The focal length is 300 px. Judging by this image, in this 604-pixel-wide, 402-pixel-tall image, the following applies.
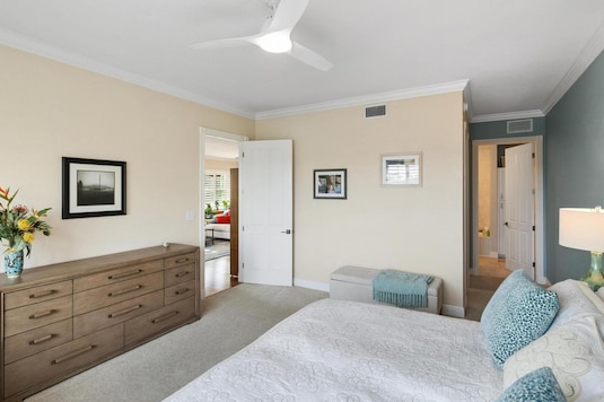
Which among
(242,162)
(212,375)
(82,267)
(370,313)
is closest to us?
(212,375)

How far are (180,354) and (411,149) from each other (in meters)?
3.35

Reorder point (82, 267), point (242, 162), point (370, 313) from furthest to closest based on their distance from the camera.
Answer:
point (242, 162) → point (82, 267) → point (370, 313)

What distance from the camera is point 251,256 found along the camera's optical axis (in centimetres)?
476

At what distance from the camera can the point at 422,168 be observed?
3706 mm

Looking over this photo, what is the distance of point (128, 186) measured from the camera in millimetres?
3241

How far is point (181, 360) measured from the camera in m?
2.66

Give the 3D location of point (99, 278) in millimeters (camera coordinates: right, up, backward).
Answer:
(-1685, -642, -2548)

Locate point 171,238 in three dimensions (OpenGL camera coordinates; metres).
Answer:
(-1.58, -0.45, -3.68)

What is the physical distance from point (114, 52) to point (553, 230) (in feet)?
18.7

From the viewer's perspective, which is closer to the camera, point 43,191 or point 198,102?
point 43,191

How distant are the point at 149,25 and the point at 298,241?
3.23m

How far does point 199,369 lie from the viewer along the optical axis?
8.29ft

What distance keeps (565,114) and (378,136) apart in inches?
86.2

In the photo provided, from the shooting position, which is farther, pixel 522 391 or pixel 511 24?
pixel 511 24

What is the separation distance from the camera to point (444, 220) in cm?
361

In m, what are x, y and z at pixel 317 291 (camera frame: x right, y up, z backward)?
(0.23, -1.30, -4.37)

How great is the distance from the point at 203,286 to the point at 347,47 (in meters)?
3.34

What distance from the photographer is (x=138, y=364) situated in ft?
8.50

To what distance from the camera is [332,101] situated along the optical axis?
13.8 ft

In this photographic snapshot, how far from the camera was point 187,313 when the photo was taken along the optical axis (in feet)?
11.0

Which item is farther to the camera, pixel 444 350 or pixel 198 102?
pixel 198 102

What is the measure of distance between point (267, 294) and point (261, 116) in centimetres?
276
